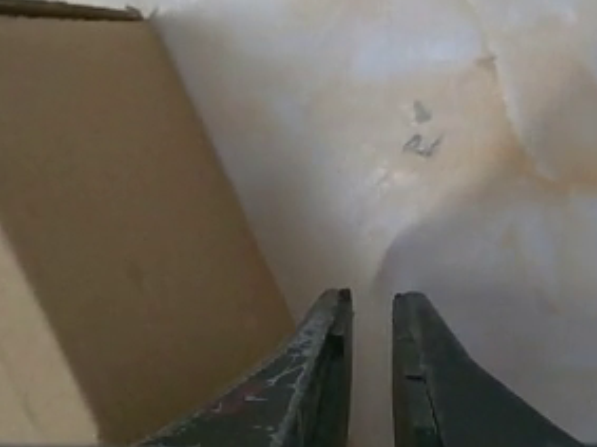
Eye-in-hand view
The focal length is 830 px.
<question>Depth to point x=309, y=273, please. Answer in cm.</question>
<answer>16.7</answer>
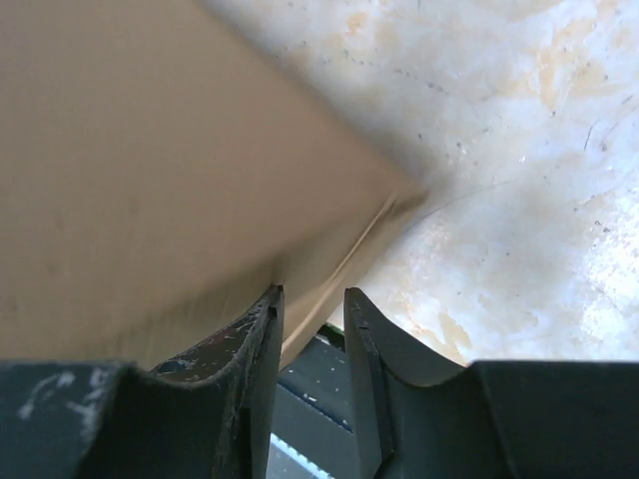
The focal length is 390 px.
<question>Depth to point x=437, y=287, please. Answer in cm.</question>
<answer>26.0</answer>
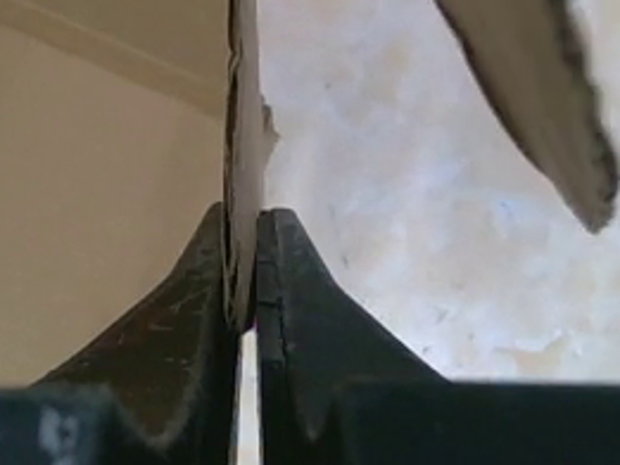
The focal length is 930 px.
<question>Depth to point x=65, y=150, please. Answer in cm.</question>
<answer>32.3</answer>
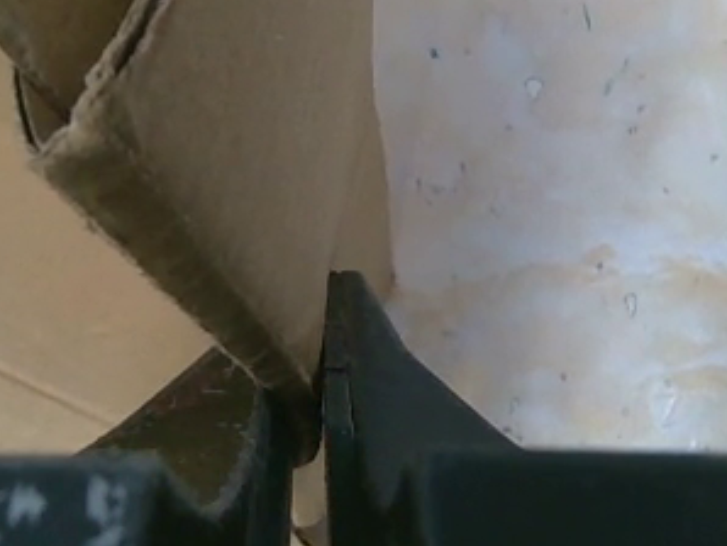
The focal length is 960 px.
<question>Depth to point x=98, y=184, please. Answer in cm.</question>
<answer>6.4</answer>
